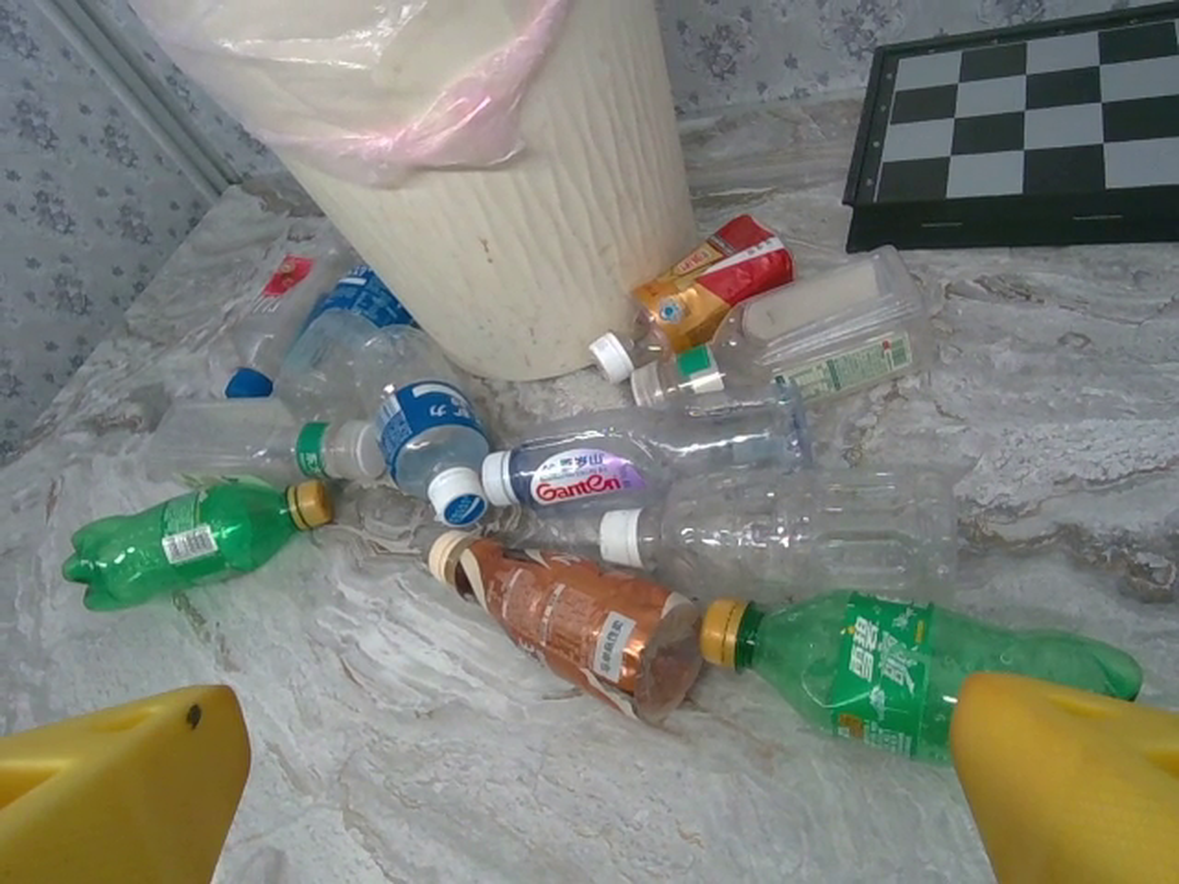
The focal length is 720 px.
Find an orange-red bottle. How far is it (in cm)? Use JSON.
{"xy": [710, 277], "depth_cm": 42.8}
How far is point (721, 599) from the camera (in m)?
0.329
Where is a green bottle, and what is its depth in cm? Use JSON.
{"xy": [185, 538], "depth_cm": 45.0}
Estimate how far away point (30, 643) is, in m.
0.520
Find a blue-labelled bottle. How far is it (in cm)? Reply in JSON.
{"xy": [426, 433], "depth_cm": 42.3}
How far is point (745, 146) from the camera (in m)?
0.587
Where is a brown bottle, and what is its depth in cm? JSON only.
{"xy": [579, 627], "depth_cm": 31.8}
